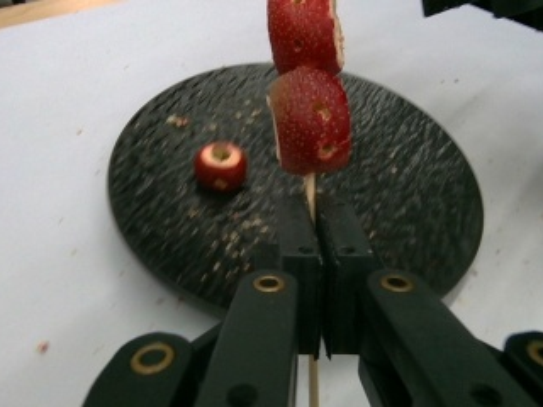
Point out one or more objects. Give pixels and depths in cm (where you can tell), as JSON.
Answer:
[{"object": "wooden skewer", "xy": [309, 187]}, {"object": "black plate", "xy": [413, 160], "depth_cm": 23.2}]

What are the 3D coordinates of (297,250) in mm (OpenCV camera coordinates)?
(6, 10, 80)

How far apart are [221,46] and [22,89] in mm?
165

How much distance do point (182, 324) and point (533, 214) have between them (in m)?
0.221

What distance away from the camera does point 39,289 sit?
0.564 ft

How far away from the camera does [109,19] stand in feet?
1.156

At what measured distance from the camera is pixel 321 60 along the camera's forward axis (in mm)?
88

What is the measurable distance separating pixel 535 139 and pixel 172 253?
0.938 ft

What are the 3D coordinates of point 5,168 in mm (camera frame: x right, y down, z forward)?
(-159, -21, 219)

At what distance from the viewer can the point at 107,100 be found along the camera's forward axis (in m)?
0.270

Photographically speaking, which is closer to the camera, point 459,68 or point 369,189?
point 369,189

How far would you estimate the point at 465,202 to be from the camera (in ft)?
0.669

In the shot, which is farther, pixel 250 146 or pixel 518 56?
pixel 518 56

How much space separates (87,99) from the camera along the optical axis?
0.883 feet

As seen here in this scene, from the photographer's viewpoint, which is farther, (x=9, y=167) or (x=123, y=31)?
(x=123, y=31)

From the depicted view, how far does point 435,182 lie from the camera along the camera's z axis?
0.218m

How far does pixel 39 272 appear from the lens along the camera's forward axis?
0.178 metres

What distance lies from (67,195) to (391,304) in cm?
20.2
